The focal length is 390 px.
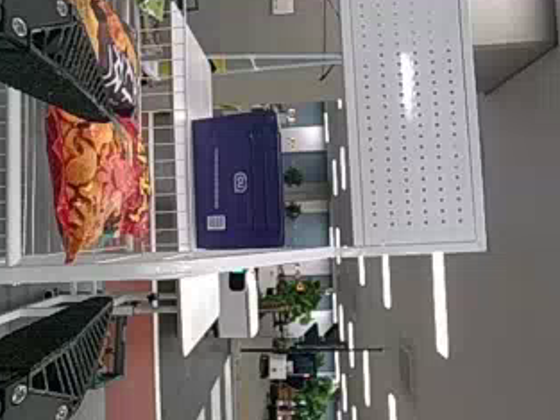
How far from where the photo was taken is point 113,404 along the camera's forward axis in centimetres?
212.9

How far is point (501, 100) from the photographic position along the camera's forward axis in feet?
9.143

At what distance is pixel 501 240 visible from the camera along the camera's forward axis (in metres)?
2.895

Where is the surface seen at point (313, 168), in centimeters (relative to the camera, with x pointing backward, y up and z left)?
(-591.1, 62.4, -50.2)

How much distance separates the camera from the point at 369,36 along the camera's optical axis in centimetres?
60.5

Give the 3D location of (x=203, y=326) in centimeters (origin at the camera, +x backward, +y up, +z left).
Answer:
(-152.2, -45.9, 30.6)

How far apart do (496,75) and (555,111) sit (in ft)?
1.702

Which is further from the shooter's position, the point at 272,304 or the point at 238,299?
the point at 272,304

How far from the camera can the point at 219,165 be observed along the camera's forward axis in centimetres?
143.9

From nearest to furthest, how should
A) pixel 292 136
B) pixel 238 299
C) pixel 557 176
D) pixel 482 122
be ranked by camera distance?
1. pixel 557 176
2. pixel 482 122
3. pixel 238 299
4. pixel 292 136

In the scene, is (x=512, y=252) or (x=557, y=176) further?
(x=512, y=252)

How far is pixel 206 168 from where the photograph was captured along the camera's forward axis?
1.446 meters

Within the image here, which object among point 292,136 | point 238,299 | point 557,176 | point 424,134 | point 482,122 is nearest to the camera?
point 424,134

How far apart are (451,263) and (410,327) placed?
181.1 cm

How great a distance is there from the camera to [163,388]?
270.3cm

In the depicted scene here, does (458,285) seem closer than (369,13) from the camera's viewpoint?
No

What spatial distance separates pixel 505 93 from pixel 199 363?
3.380 metres

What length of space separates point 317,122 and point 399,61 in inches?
209.96

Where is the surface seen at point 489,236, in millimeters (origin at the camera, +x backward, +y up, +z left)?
(-3086, -208, -1621)

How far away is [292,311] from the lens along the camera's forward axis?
636.5 cm

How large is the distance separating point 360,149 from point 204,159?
95.0 cm

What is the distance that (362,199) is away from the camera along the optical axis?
0.591 metres

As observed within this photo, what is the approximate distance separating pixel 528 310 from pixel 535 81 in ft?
4.781
